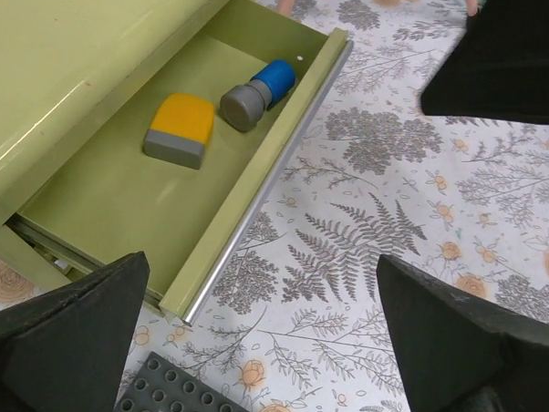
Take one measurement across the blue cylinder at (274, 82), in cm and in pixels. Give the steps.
Real size ≈ 2.6 cm
Endpoints: (264, 68), (284, 94)
Size in the image = √((284 − 264)² + (94 − 68)²) = 33 px
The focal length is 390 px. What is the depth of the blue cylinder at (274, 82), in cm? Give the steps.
Depth = focal length × real size / size in the image = 390 × 2.6 / 33 = 30.7 cm
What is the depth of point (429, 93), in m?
0.208
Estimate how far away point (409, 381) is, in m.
0.116
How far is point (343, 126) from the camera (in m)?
0.433
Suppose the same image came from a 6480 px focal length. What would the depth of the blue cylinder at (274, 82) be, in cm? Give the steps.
Depth = focal length × real size / size in the image = 6480 × 2.6 / 33 = 510.5 cm
